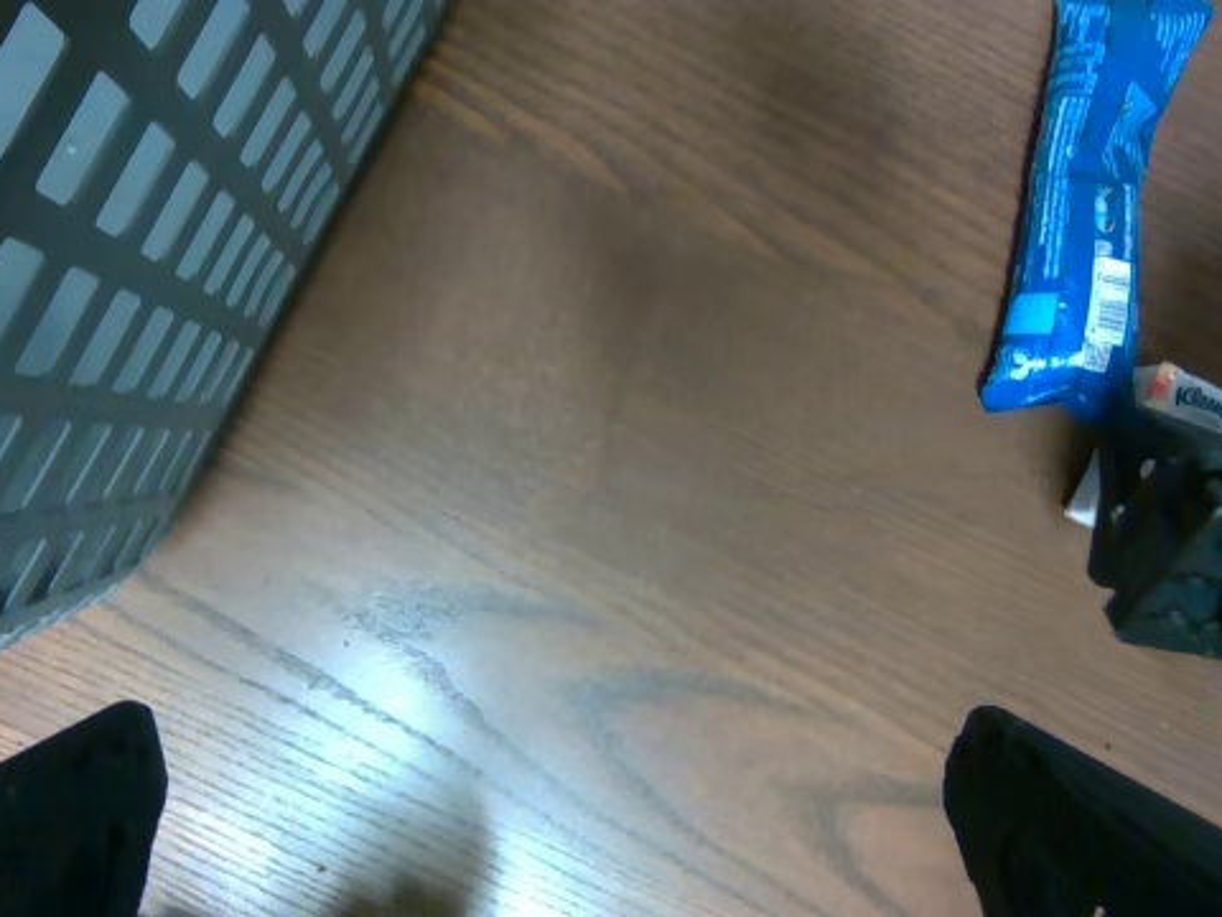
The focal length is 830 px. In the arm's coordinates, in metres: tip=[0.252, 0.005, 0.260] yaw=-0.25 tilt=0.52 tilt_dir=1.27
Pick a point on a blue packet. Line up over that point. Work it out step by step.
Blue packet: pixel (1123, 39)
Where the gripper would land: (527, 573)
Gap right in the picture ≈ 0.255 m
Gap up in the picture ≈ 0.235 m
Picture right, in the arm's axes = (cos(yaw), sin(yaw)) = (cos(-0.25), sin(-0.25)) = (0.969, -0.247)
Picture up, in the arm's axes = (-sin(yaw), cos(yaw)) = (0.247, 0.969)
Move = gap right * picture right + gap up * picture up = 0.255 * (0.969, -0.247) + 0.235 * (0.247, 0.969) = (0.305, 0.165) m
New position = tip + move = (0.252, 0.005) + (0.305, 0.165) = (0.557, 0.170) m
Length of the move = sqrt(0.305^2 + 0.165^2) = 0.347 m
Lined up before moving (within 0.02 m)? 0.347 >= 0.02, so no
